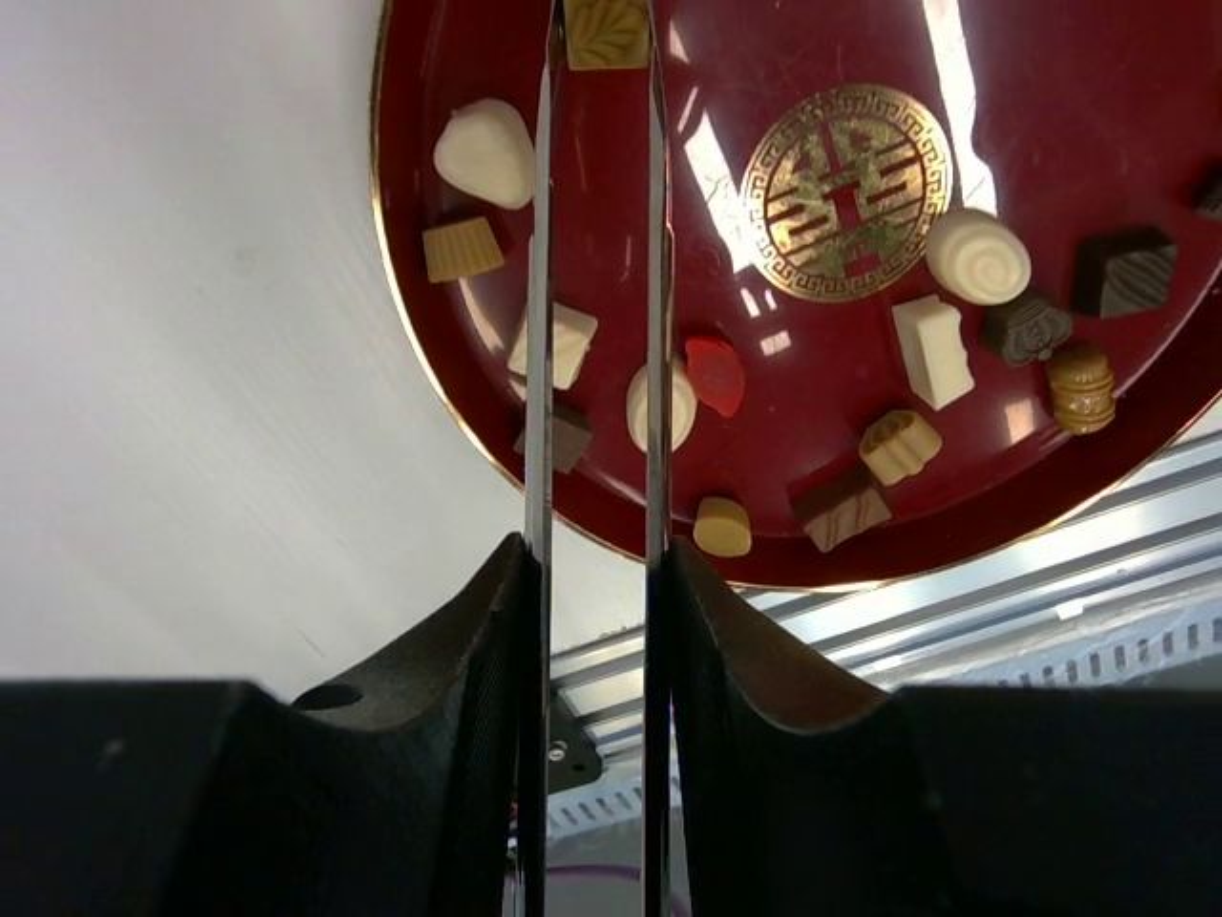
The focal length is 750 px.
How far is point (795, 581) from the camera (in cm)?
30.7
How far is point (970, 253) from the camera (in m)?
0.244
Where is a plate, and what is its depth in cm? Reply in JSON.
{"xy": [1066, 119], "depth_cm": 23.6}
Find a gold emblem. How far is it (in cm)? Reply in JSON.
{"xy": [846, 182], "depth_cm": 24.6}
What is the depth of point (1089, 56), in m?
0.227
